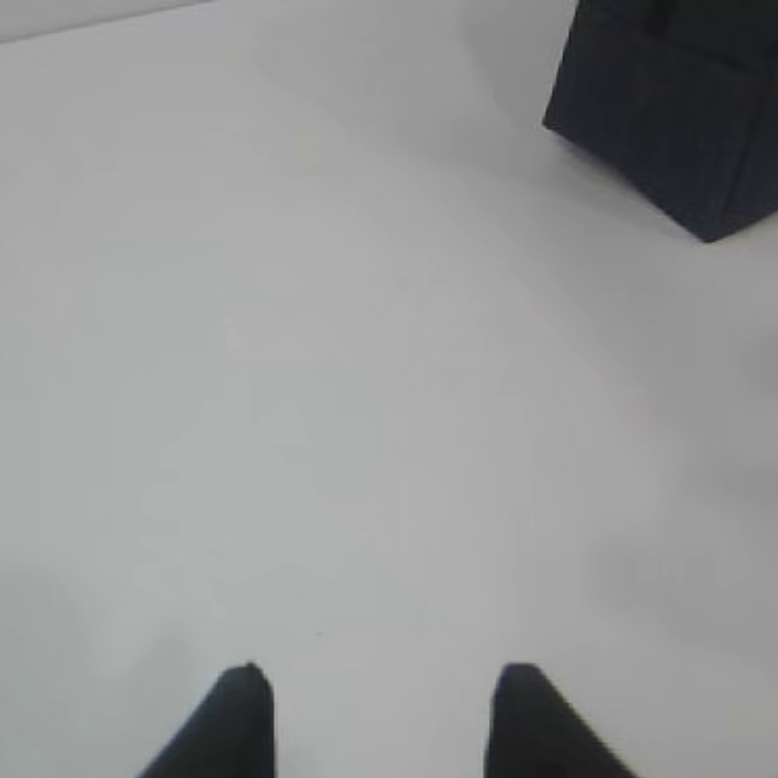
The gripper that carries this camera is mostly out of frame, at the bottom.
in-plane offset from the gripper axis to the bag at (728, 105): Right by 140 millimeters / up by 63 millimeters
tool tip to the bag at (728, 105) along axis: 334 millimeters
